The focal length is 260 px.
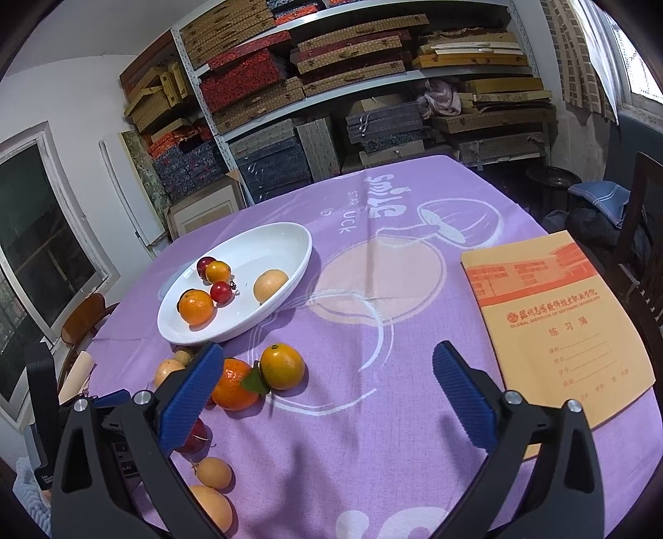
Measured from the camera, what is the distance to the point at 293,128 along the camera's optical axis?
3.975ft

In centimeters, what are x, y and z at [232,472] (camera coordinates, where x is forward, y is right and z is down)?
(14.4, -7.5, 15.7)

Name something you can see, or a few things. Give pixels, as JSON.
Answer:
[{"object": "orange exercise book", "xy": [551, 324]}, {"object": "plate", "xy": [298, 265]}]

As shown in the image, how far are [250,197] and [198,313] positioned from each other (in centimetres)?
127.7

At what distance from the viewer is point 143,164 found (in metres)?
1.302

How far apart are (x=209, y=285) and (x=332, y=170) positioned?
1133mm

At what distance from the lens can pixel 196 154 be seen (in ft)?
4.424

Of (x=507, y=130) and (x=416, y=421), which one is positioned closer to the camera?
(x=416, y=421)

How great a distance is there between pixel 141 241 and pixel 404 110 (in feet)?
5.707

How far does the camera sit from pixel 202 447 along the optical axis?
161 mm

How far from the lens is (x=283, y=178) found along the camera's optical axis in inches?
54.04

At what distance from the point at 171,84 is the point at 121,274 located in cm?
123.5

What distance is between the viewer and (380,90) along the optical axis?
3.672 ft

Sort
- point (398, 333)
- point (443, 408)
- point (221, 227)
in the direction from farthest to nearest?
point (221, 227)
point (398, 333)
point (443, 408)

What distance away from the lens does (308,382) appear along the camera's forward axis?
7.88 inches

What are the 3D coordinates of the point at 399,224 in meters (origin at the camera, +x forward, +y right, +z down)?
(0.359, 0.106, -0.071)

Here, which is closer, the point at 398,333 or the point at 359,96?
the point at 398,333

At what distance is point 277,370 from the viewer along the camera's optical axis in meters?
0.184
